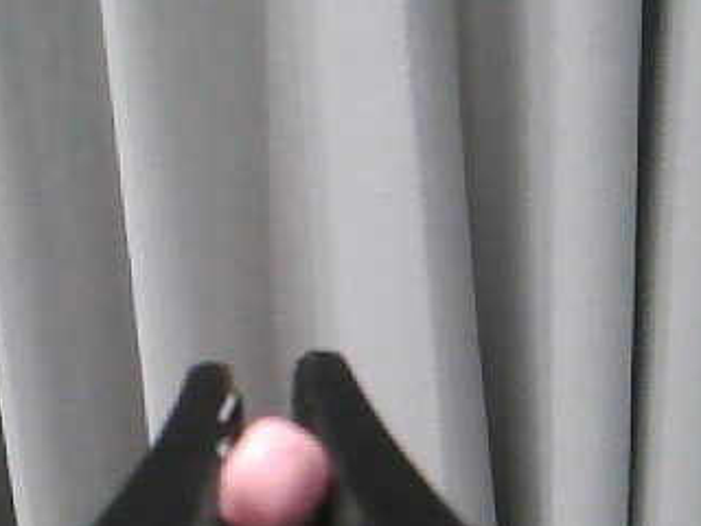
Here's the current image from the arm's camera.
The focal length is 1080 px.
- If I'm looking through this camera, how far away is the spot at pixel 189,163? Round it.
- Roughly 53 cm.
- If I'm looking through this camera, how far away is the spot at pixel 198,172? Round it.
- Roughly 54 cm.
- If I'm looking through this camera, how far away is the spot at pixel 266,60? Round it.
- Roughly 53 cm.
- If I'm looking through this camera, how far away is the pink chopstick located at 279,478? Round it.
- Roughly 9 cm.
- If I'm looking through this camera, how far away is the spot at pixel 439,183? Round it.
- Roughly 51 cm.
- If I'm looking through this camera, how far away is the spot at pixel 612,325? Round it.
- Roughly 52 cm.
